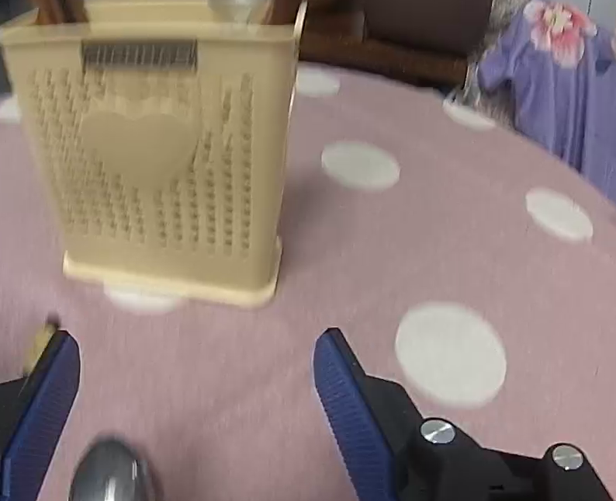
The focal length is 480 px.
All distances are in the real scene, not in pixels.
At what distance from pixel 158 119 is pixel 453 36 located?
0.629 meters

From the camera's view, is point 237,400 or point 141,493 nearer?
point 141,493

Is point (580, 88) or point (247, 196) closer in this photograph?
point (247, 196)

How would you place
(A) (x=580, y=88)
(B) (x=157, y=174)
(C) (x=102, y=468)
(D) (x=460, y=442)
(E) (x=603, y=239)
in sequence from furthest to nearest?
(A) (x=580, y=88), (E) (x=603, y=239), (B) (x=157, y=174), (C) (x=102, y=468), (D) (x=460, y=442)

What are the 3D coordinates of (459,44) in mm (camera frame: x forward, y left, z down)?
(689, -258, -316)

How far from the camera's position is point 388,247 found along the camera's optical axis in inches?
12.80

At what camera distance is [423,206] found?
36.8 cm

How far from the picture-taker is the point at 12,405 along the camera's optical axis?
0.075 meters

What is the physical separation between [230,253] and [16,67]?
0.146m

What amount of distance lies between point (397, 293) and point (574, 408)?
13.4 centimetres

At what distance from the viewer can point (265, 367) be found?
241mm

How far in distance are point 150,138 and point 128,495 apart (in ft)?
0.511

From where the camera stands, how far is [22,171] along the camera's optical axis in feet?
1.167

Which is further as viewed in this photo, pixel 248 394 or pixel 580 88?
pixel 580 88

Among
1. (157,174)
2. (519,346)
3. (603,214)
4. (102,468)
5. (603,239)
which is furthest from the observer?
(603,214)

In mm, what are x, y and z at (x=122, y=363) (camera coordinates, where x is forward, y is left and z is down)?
(229, 94, 60)

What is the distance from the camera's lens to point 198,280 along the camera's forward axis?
0.266m

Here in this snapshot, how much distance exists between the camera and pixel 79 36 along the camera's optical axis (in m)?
0.170

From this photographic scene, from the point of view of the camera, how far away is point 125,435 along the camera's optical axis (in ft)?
0.652

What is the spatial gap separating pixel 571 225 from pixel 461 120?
0.190m

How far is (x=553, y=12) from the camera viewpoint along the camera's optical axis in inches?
25.44

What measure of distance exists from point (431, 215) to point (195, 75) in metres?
0.231

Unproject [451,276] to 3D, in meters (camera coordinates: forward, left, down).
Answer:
(0.309, -0.097, 0.018)
